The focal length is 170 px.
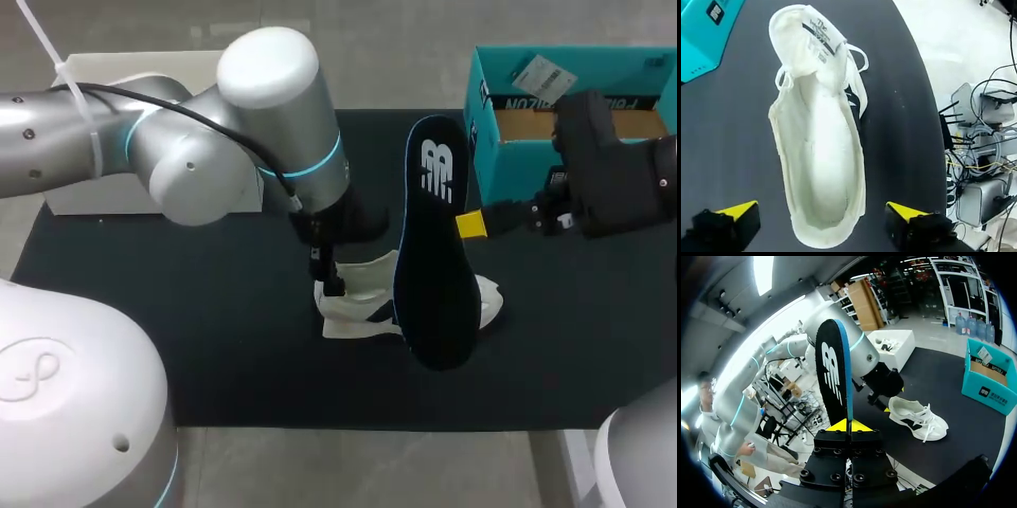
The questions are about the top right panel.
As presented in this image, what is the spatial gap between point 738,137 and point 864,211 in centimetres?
22.9

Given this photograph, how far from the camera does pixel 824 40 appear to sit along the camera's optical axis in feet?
0.385

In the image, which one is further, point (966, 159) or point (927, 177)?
point (966, 159)

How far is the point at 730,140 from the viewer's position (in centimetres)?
23.9

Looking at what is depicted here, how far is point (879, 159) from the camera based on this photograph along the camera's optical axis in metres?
0.233

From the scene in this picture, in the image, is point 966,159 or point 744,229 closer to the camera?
point 744,229

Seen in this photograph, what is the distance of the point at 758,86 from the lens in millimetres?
264

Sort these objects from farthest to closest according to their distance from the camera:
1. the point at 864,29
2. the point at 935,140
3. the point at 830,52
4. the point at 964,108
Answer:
the point at 964,108 > the point at 864,29 > the point at 935,140 > the point at 830,52

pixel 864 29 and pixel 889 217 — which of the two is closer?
pixel 889 217

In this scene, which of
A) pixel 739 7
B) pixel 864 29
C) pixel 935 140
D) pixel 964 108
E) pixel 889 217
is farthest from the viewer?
pixel 964 108

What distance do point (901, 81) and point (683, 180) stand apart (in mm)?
463

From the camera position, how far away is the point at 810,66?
0.492 ft

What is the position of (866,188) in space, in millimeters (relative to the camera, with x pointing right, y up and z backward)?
(26, -85, -223)

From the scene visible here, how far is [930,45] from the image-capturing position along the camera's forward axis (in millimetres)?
1222

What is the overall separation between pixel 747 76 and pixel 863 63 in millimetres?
212

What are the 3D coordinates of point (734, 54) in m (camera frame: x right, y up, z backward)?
(-0.238, 0.165, -0.289)

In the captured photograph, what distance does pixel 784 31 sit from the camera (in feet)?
0.361

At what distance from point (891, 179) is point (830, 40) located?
7.48 inches

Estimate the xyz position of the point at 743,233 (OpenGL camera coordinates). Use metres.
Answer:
(-0.054, -0.056, -0.064)

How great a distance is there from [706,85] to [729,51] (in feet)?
0.308

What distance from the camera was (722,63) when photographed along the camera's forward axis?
28.5cm

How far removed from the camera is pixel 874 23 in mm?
302

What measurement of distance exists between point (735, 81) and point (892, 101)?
28.5 centimetres
